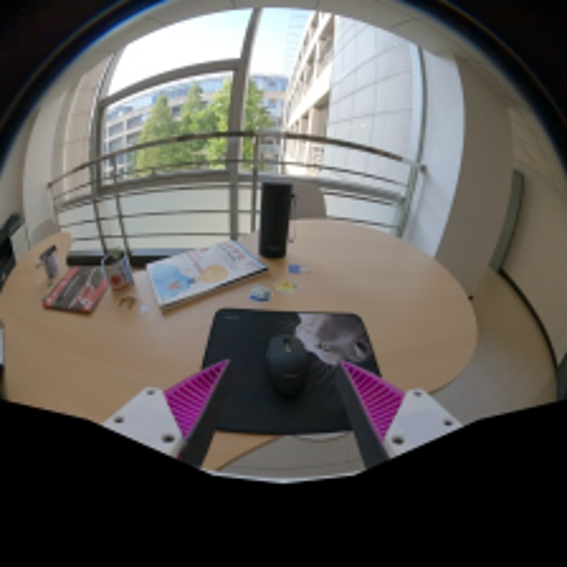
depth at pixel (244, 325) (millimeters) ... 404
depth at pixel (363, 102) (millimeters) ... 2104
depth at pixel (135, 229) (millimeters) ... 1711
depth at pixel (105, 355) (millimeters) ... 292
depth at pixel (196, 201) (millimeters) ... 1643
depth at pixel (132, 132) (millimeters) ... 1231
